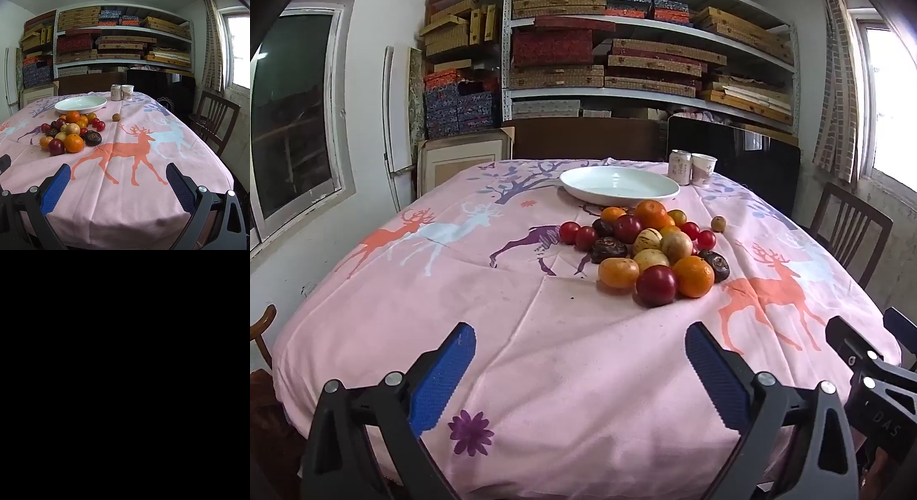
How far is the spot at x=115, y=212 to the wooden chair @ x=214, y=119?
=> 34.8 inches
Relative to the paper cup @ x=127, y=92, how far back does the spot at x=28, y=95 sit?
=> 21.0 inches
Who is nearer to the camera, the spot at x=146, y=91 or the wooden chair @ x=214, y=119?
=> the wooden chair @ x=214, y=119
